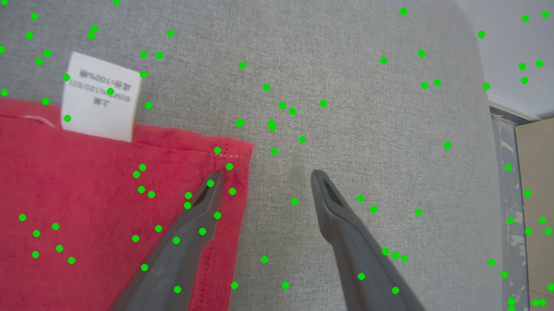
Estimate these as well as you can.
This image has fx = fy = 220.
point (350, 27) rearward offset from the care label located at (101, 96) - 3 in
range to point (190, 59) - 5 in
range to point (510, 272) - 25 in
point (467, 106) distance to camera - 8 in
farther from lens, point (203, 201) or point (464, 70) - point (464, 70)
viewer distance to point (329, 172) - 5 in
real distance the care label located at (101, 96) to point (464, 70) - 11 in
